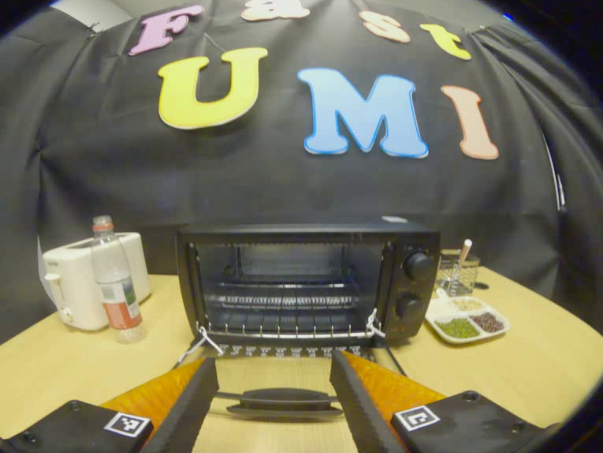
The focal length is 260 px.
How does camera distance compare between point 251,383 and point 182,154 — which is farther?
point 182,154

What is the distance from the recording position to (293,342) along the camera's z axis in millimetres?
343

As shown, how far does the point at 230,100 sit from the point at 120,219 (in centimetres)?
51.1

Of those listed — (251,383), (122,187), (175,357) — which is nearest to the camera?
(251,383)

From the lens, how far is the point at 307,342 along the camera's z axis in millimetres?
343

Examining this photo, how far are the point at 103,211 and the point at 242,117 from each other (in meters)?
0.53

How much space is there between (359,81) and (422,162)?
1.088 feet

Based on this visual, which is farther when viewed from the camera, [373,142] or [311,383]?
[373,142]

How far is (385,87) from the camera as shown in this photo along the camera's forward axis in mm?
647

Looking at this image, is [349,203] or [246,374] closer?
[246,374]

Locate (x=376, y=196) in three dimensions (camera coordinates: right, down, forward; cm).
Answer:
(20.4, -9.5, 66.1)

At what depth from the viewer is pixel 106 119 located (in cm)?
56.5

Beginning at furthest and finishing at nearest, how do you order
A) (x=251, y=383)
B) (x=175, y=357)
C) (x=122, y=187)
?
(x=122, y=187), (x=175, y=357), (x=251, y=383)

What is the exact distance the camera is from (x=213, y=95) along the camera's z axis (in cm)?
61.4

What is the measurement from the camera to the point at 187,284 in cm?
32.3

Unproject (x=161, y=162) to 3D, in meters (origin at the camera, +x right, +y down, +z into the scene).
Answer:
(-0.382, -0.215, 0.609)

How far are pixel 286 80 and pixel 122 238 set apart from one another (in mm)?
649

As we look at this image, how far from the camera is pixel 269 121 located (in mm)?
631

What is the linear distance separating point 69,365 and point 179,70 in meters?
0.92

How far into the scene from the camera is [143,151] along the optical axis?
0.59 meters

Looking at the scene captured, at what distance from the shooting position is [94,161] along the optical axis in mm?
571

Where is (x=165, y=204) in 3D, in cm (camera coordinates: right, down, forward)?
(-37.6, -7.9, 62.8)

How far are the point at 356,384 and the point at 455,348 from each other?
33.9 centimetres
